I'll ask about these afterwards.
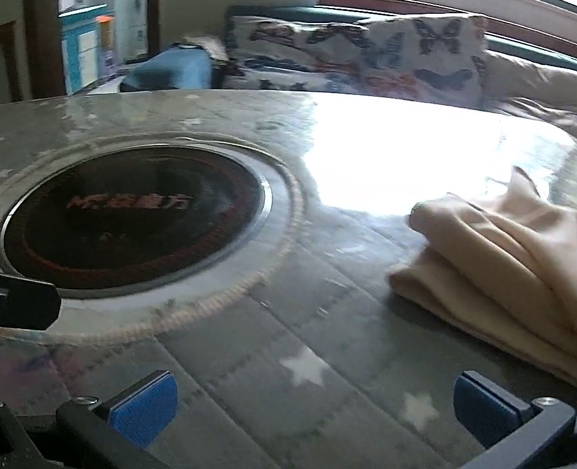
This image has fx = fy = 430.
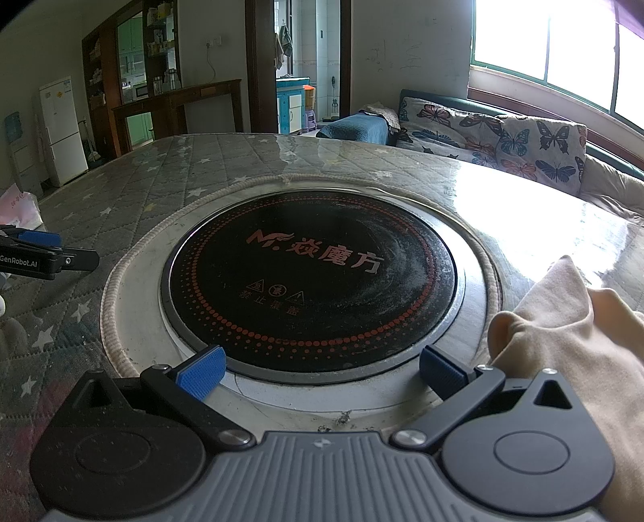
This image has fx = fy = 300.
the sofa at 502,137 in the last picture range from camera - 1.290 m
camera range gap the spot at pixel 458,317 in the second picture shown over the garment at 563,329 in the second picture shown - 0.054 m
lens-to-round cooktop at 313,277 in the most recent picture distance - 0.205 m
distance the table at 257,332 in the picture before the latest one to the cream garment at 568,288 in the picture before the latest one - 0.177 m
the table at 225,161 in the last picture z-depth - 0.426 m
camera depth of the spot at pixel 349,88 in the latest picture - 1.763 m
